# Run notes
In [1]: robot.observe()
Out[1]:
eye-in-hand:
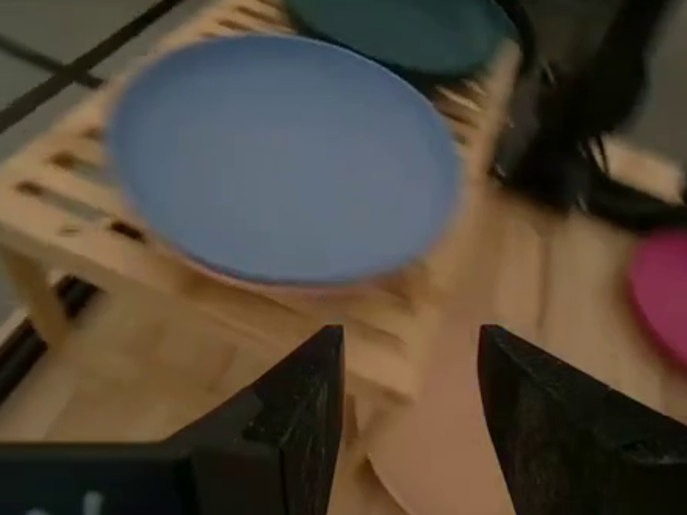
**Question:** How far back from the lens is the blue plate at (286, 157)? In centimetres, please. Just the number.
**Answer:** 30.0

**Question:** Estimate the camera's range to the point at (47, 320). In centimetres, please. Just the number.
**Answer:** 37.1

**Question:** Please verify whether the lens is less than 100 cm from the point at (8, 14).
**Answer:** No

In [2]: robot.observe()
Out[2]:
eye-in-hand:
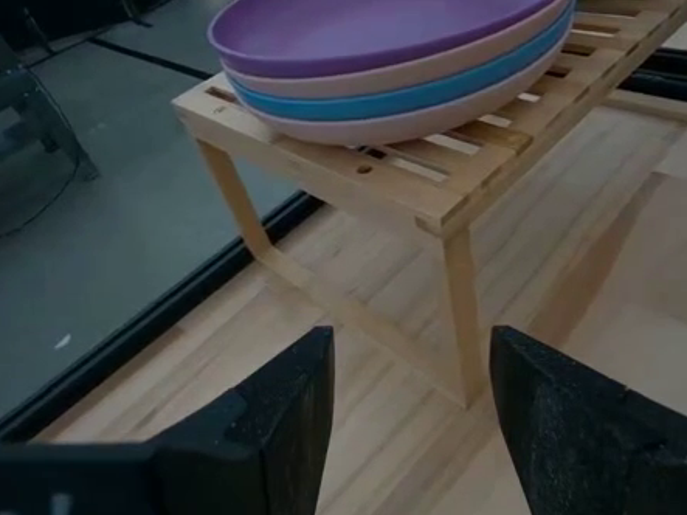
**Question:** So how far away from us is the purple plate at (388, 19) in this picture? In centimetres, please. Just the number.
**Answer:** 32.4

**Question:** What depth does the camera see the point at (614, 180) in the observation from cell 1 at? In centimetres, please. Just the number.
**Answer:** 61.6

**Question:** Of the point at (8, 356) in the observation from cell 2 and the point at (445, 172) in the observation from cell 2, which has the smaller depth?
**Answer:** point at (445, 172) in the observation from cell 2

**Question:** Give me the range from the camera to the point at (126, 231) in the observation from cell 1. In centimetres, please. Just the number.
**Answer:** 27.5

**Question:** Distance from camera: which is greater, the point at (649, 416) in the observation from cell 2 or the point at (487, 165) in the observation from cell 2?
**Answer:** point at (487, 165) in the observation from cell 2

